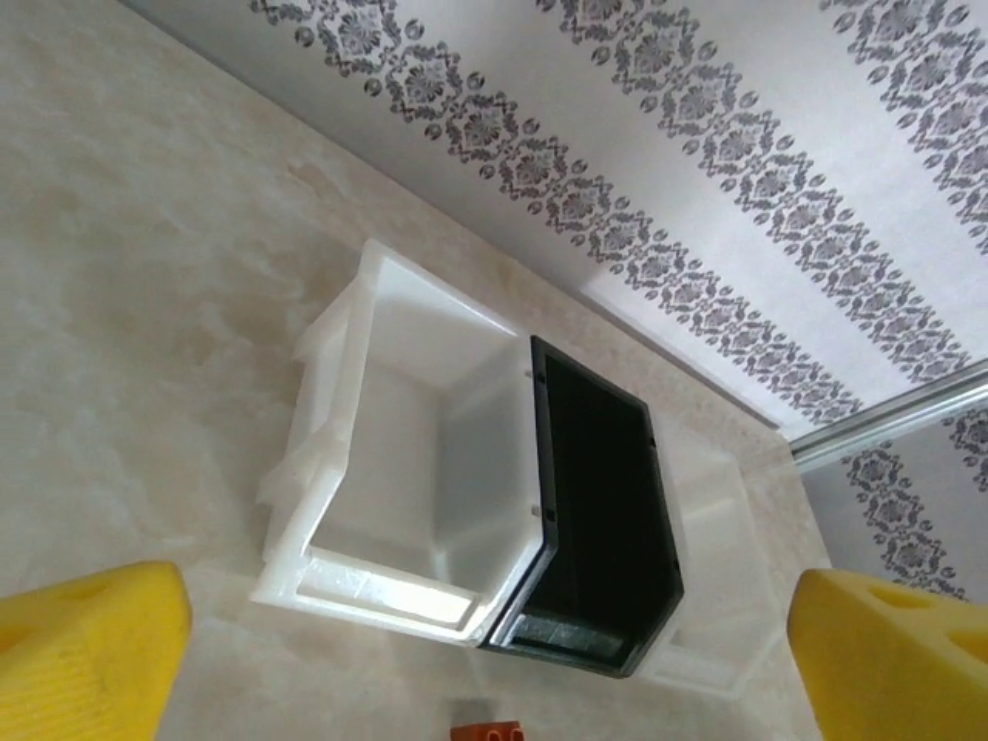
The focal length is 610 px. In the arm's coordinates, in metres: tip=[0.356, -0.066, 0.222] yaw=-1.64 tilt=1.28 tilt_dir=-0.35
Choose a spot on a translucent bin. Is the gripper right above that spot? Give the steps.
Translucent bin: pixel (403, 490)
Where the gripper would land: below the image
Gap right in the image ≈ 0.113 m
Gap up in the image ≈ 0.149 m
Image right, in the arm's axes = (cos(yaw), sin(yaw)) = (cos(-1.64), sin(-1.64)) = (-0.069, -0.998)
Image up, in the arm's axes = (-sin(yaw), cos(yaw)) = (0.998, -0.069)
Move = gap right × image right + gap up × image up = 0.113 × (-0.069, -0.998) + 0.149 × (0.998, -0.069) = (0.141, -0.123) m
Target = tip + move = (0.356, -0.066) + (0.141, -0.123) = (0.497, -0.189) m
Length of the move = √(0.141² + (-0.123)²) = 0.187 m
Lined up (within 0.02 m)? 0.187 ≥ 0.02, so no
